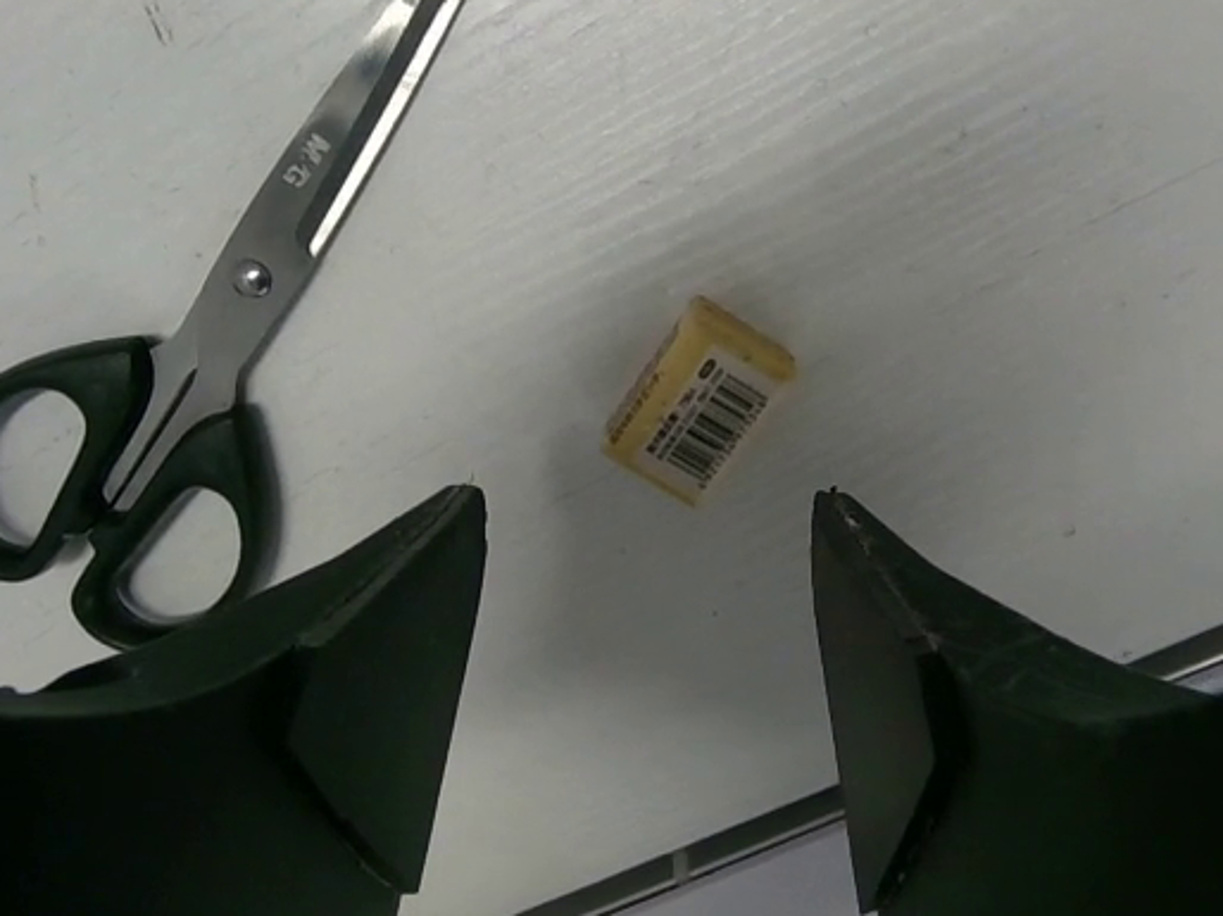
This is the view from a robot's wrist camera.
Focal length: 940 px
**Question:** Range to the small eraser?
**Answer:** 164 mm

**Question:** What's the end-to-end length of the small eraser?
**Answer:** 33 mm

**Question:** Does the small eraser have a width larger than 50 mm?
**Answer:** nope

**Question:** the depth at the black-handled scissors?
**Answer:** 178 mm

